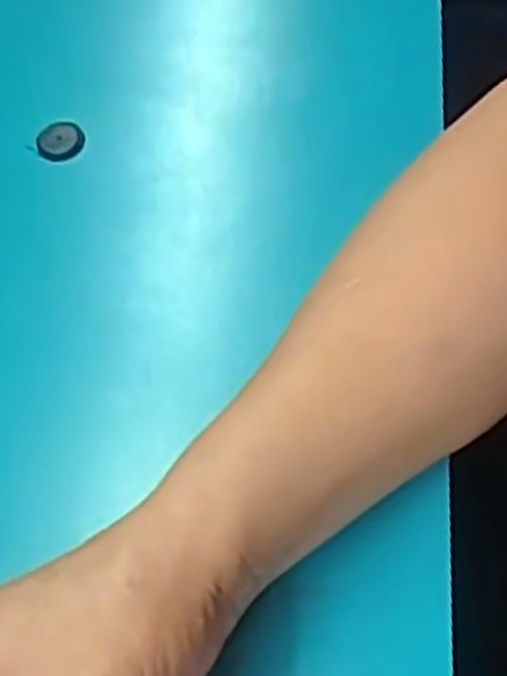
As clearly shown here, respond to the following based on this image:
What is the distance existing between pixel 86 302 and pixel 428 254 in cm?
15.9

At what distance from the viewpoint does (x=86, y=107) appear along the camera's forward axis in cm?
48.2

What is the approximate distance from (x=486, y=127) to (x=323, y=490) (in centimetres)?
14.3

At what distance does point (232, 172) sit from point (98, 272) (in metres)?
0.079

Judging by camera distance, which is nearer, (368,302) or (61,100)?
(368,302)

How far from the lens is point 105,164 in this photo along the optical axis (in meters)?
0.450

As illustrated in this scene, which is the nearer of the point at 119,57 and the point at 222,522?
the point at 222,522

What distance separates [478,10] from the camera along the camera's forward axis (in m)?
0.739

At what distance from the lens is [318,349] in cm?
31.7

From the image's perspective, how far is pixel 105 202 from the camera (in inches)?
17.13

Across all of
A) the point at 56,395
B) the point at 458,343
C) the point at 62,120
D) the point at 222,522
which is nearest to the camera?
the point at 222,522

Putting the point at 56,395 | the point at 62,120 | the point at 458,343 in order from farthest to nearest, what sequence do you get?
the point at 62,120 → the point at 56,395 → the point at 458,343

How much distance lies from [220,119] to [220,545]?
0.252 meters

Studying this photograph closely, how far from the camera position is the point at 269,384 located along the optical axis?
0.314 meters

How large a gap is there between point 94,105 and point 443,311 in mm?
238

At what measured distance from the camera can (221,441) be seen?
301mm

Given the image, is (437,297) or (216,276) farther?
(216,276)

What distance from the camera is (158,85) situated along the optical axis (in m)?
0.491

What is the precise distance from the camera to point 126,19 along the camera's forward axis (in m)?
0.520

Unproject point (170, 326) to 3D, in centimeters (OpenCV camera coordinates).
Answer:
(-3.4, -0.4, 41.1)

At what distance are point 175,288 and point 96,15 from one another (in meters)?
0.180

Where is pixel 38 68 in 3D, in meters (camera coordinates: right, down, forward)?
(-0.102, -0.128, 0.492)

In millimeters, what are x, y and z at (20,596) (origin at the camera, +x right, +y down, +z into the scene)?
(-64, 71, 268)
